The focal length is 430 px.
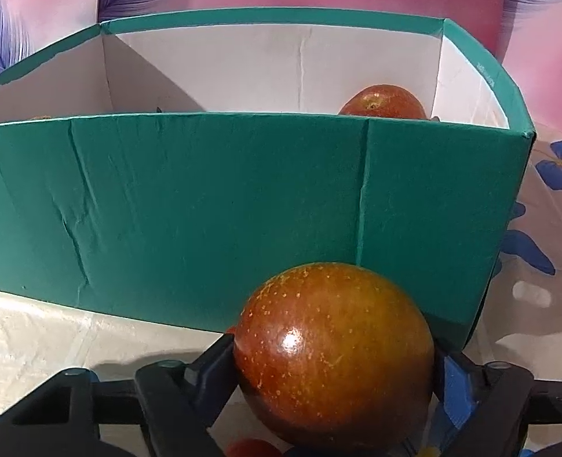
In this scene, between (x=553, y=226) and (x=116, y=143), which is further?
(x=553, y=226)

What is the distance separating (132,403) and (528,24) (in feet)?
1.511

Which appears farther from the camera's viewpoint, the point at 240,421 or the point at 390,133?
the point at 240,421

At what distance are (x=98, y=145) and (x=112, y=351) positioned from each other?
102 millimetres

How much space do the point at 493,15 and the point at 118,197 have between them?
394 mm

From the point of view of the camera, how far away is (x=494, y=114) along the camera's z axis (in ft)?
0.580

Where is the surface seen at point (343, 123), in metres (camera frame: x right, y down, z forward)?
(0.018, -0.031, 0.124)

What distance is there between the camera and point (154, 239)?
0.544 feet

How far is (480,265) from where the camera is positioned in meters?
0.147

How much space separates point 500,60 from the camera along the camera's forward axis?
0.389 metres

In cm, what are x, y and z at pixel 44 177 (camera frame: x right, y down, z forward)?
(-9.7, -2.1, 15.7)

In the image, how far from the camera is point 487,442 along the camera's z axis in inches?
2.32

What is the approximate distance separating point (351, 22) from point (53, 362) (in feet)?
0.952

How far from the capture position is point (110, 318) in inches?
8.23

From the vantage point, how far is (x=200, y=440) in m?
0.065

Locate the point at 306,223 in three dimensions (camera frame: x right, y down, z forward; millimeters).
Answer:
(9, -2, 148)

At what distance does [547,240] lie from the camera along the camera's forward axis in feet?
0.786

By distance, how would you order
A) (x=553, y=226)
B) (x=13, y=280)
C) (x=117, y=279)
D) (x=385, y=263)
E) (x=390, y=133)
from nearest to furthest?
(x=390, y=133) → (x=385, y=263) → (x=117, y=279) → (x=13, y=280) → (x=553, y=226)

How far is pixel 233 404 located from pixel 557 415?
0.398 feet

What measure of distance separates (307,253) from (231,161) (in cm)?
4.4

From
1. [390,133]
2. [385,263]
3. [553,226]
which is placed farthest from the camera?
[553,226]

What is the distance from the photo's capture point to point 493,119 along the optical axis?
0.178m

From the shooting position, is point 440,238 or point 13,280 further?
point 13,280
